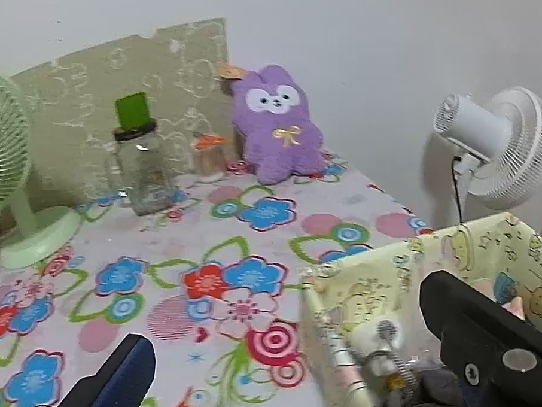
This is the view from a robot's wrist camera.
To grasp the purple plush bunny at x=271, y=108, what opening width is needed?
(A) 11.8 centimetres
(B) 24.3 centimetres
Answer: (A) 11.8 centimetres
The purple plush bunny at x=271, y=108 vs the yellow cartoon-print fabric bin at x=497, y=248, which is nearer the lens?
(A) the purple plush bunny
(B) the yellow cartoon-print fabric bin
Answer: (B) the yellow cartoon-print fabric bin
